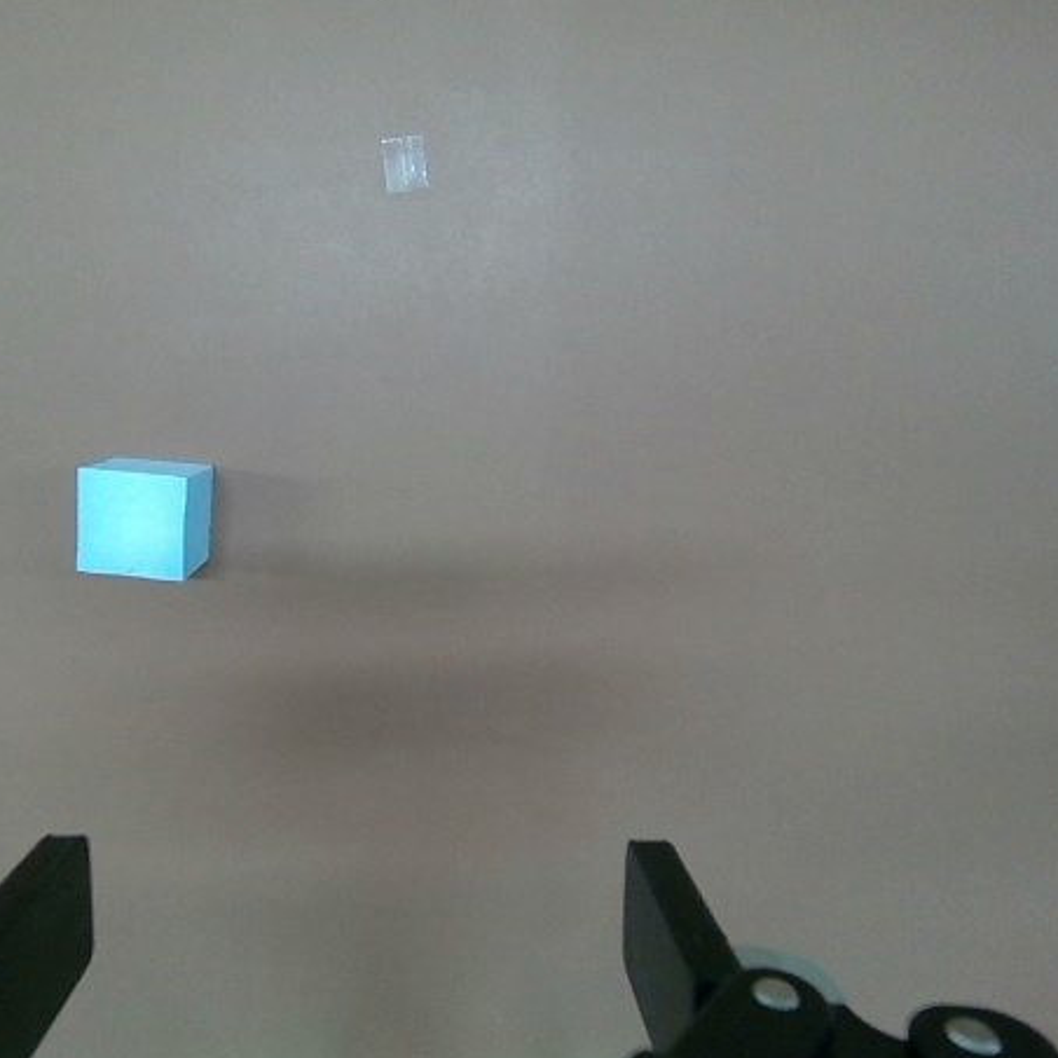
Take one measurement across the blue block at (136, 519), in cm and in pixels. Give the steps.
Physical size ~ 7.4 cm
Opposite edges: (77, 517), (210, 523)
Size in the image = sqrt((210 - 77)**2 + (523 - 517)**2) = 133 px
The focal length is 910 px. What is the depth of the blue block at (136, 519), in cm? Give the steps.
Depth = focal length * physical size / size in the image = 910 * 7.4 / 133 = 50.6 cm
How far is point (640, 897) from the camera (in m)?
0.144
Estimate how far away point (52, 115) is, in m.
0.513
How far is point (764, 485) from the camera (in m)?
0.547
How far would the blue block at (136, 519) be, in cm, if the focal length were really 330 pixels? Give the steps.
Depth = focal length * physical size / size in the image = 330 * 7.4 / 133 = 18.4 cm
